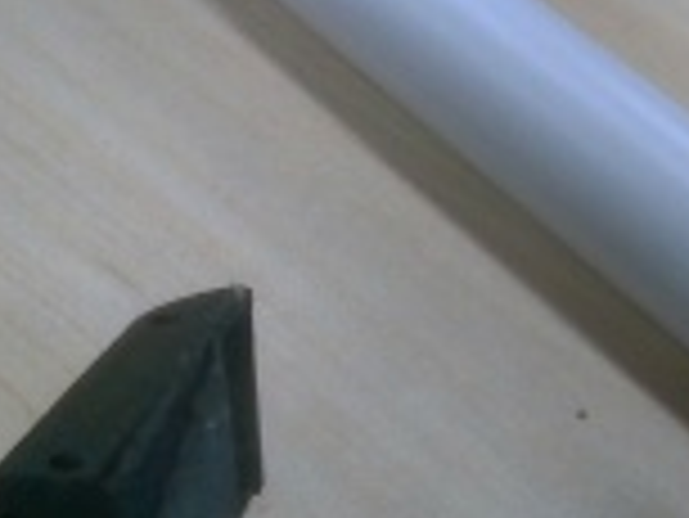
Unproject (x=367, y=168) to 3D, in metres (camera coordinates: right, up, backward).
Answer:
(0.004, 0.014, -0.157)

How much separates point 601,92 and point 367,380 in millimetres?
53

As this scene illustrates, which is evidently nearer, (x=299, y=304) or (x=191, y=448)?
(x=191, y=448)

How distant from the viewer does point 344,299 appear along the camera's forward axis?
0.146 meters

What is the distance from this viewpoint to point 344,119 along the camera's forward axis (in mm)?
161

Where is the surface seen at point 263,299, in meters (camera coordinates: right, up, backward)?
(-0.011, -0.006, -0.146)

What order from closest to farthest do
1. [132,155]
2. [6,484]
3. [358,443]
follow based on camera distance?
[6,484]
[358,443]
[132,155]

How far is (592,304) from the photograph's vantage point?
0.147m

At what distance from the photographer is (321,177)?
0.156m

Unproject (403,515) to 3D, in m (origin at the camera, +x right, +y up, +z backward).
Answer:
(0.008, -0.035, -0.132)

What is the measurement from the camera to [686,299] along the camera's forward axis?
5.02 inches

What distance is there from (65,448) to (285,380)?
0.233 ft

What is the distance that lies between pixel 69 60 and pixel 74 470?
0.111m

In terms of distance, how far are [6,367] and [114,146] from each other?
1.50 inches

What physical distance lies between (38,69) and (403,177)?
0.061m

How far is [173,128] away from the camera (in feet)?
0.524

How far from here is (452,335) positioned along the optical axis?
14.4cm

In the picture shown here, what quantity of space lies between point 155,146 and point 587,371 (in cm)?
7.5

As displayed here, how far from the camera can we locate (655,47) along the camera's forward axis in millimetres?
171

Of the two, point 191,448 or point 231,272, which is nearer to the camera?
point 191,448

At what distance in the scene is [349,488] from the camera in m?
0.133

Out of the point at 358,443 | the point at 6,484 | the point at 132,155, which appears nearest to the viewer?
the point at 6,484
